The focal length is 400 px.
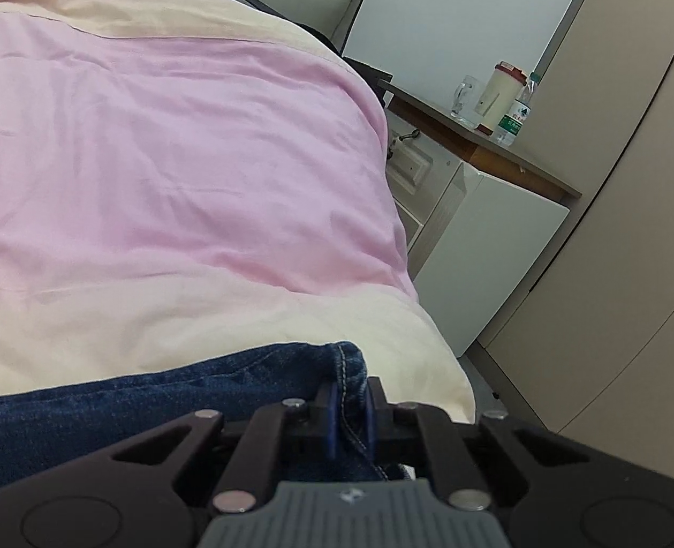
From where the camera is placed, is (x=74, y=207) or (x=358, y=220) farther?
(x=358, y=220)

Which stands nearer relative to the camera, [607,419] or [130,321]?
[130,321]

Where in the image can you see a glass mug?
(468, 99)

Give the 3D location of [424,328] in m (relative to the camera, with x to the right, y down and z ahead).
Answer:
(0.074, 0.046, 0.335)

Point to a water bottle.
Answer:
[516,112]

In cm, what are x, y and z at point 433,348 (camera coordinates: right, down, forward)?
(8.1, 6.2, 32.3)

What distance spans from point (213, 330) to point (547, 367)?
125.2cm

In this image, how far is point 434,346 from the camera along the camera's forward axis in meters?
0.33

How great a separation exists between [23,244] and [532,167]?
3.229 ft

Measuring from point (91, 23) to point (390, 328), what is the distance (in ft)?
1.64

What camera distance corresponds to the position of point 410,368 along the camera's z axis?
0.938ft

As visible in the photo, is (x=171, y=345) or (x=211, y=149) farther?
(x=211, y=149)

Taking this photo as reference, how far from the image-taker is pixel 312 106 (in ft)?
1.36

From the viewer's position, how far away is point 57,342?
0.19 metres

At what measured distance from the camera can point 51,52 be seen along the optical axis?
300 millimetres

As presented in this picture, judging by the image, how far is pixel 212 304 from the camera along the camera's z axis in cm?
26.2

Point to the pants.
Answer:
(144, 407)

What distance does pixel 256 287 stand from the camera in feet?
0.95

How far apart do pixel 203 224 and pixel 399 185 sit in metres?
0.66

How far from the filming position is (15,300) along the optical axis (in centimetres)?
19.4
